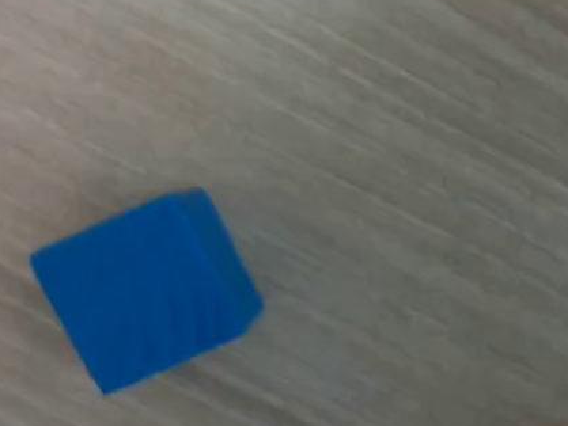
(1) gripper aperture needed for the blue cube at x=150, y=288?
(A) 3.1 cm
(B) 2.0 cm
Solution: (A)
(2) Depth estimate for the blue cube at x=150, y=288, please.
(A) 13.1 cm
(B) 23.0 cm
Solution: (A)
